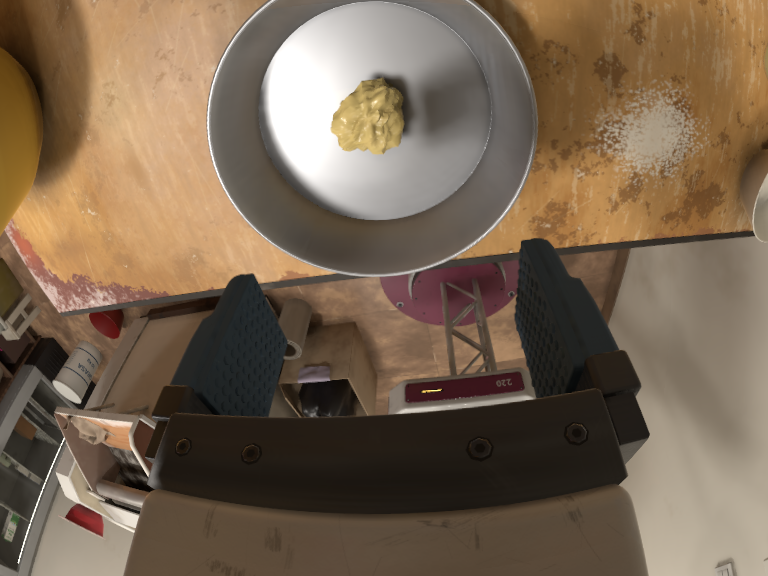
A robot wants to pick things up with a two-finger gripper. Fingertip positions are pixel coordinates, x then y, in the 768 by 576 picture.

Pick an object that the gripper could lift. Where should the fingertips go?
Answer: [[324, 100], [419, 128]]

